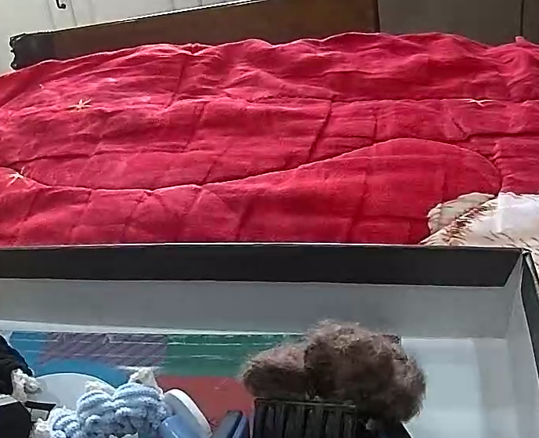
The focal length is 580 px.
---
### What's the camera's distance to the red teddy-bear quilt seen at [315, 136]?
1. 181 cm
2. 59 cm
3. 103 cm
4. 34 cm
4. 34 cm

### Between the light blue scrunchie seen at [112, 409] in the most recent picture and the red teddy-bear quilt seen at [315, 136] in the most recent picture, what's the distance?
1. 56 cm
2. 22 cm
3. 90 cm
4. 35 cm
2. 22 cm

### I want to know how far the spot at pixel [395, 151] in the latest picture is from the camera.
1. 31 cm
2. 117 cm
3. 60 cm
1. 31 cm

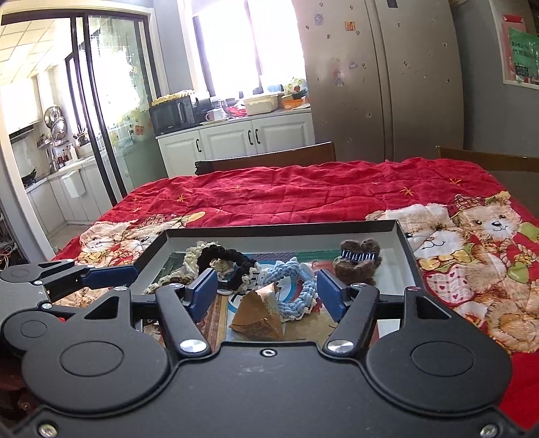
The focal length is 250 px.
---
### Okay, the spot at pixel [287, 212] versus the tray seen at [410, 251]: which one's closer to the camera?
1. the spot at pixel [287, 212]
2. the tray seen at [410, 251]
2. the tray seen at [410, 251]

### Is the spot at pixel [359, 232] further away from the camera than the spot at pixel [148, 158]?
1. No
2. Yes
1. No

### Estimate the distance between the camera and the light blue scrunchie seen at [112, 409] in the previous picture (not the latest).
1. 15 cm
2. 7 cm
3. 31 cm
1. 15 cm

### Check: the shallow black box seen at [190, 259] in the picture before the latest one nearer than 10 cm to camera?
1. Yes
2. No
2. No

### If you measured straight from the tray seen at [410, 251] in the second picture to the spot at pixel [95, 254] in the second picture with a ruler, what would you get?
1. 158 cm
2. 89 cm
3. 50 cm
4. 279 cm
3. 50 cm

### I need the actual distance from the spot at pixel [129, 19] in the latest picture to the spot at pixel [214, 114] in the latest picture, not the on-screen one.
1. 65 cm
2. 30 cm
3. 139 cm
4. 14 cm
3. 139 cm

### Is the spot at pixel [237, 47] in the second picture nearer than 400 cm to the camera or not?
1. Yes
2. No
1. Yes

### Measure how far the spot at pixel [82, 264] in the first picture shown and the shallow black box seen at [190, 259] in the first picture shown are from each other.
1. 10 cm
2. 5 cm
2. 5 cm

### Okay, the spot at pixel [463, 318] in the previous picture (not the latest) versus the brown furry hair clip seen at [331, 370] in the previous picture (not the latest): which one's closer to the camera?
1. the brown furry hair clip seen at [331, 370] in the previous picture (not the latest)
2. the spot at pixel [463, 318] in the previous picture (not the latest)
1. the brown furry hair clip seen at [331, 370] in the previous picture (not the latest)

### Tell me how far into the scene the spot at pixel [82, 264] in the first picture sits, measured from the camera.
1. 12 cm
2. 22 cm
2. 22 cm

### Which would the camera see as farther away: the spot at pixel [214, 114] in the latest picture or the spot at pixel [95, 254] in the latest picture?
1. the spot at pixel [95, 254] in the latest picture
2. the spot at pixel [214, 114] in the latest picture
2. the spot at pixel [214, 114] in the latest picture

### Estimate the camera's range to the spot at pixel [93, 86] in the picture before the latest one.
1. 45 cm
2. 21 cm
1. 45 cm

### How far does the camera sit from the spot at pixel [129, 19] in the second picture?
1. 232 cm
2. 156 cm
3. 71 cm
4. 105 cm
2. 156 cm

